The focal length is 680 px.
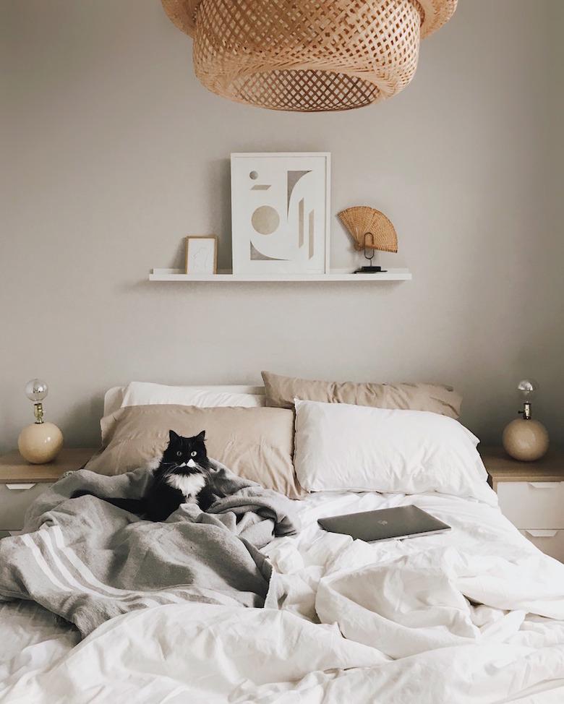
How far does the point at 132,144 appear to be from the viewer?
3.17 meters

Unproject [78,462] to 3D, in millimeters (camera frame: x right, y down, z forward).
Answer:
(-907, 495, 3039)

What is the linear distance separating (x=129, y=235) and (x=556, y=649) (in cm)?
253

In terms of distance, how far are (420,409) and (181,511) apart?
1.25 metres

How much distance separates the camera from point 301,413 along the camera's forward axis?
2.79 meters

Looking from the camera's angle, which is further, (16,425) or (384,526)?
(16,425)

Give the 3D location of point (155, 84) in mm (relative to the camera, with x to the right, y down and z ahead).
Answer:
(-585, -1233, 3146)

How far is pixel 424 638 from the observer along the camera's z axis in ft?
4.43

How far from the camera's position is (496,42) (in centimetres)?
310

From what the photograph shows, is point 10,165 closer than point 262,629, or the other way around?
point 262,629

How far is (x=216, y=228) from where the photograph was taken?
320cm

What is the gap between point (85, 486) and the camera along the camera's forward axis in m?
2.28

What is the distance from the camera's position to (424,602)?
147 centimetres

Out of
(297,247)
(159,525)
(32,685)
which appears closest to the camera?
(32,685)

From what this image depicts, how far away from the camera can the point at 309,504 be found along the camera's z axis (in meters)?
2.46

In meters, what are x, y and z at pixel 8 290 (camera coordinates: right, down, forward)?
(-1.31, -0.29, 3.26)

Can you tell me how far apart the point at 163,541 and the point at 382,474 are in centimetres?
97

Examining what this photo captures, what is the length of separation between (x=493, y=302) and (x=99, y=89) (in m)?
2.09

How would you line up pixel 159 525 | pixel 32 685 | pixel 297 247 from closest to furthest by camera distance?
pixel 32 685, pixel 159 525, pixel 297 247

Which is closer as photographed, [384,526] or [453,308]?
[384,526]

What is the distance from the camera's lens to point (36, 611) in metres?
1.64

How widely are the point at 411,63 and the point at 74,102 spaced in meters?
2.10

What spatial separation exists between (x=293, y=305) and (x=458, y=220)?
2.85ft
